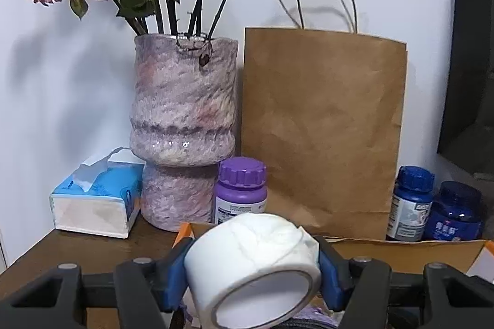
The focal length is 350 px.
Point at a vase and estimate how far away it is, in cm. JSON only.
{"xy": [183, 116], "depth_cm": 36.4}
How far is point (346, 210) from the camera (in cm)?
41.5
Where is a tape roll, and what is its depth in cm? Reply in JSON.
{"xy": [252, 270], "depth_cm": 10.6}
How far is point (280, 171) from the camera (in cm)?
43.2
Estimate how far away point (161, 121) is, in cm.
36.5
